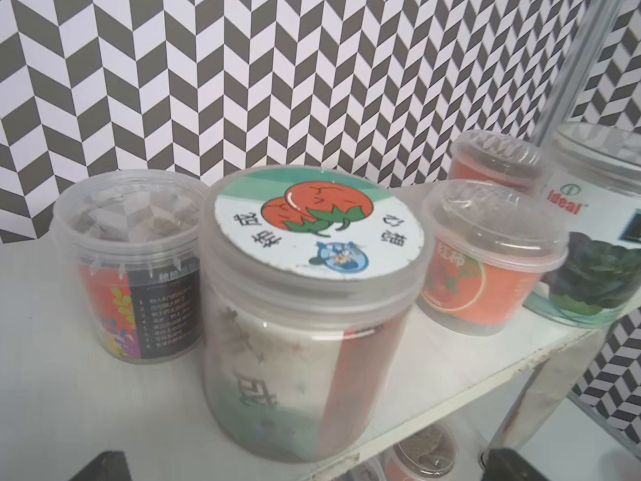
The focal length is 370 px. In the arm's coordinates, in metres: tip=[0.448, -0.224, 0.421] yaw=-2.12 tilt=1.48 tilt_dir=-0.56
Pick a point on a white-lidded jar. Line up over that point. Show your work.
White-lidded jar: pixel (313, 245)
Spot straight below the gripper: below the image
Gap right in the image ~ 0.006 m
Gap up in the image ~ 0.049 m
Image right, in the arm's axes = (cos(yaw), sin(yaw)) = (cos(-2.12), sin(-2.12)) = (-0.522, -0.853)
Image up, in the arm's axes = (-sin(yaw), cos(yaw)) = (0.853, -0.522)
Move = gap right * image right + gap up * image up = 0.006 * (-0.522, -0.853) + 0.049 * (0.853, -0.522) = (0.039, -0.031) m
Goal = tip + move = (0.448, -0.224) + (0.039, -0.031) = (0.487, -0.255) m
Distance to move = sqrt(0.039**2 + (-0.031)**2) = 0.050 m
Lined up before the move (within 0.02 m)? 0.050 >= 0.02, so no
